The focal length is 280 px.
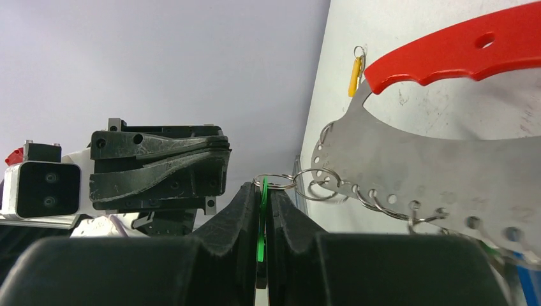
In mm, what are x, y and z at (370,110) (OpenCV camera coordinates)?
(106, -43, 285)

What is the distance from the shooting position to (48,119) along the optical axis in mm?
656

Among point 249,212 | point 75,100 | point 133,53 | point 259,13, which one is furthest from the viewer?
point 75,100

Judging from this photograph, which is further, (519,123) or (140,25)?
(140,25)

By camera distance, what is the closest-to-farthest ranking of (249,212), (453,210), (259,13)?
(249,212) → (453,210) → (259,13)

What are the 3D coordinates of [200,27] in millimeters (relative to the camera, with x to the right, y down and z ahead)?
(-135, -250, 548)

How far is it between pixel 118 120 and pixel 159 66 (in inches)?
15.62

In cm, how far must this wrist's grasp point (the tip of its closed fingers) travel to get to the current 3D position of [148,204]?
12.0

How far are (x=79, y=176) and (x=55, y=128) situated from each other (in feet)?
1.910

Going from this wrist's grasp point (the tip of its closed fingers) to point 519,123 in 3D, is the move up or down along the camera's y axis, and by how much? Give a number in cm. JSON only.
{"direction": "up", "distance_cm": 3.1}

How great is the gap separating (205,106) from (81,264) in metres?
0.636

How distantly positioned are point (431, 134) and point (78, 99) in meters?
0.713

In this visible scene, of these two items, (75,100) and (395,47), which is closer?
(395,47)

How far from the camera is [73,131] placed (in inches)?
26.49

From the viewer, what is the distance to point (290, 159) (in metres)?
0.727

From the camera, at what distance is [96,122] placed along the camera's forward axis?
66.2 centimetres

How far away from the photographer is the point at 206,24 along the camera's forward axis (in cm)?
54.6

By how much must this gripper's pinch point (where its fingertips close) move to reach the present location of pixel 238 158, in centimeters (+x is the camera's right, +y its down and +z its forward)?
(-7.4, -0.3, 57.2)

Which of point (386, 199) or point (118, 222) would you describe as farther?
point (118, 222)

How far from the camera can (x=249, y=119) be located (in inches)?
26.03

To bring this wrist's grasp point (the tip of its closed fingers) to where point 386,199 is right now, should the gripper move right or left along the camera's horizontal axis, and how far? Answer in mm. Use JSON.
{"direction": "right", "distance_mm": 62}

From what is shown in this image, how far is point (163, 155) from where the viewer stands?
19.5 cm

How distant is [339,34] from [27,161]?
415 millimetres

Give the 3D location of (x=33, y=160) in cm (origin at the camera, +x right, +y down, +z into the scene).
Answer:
(-17.4, 0.6, 20.2)

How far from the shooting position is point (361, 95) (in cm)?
14.5

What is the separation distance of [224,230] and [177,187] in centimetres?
15.3

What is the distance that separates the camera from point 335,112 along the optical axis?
41.8 centimetres
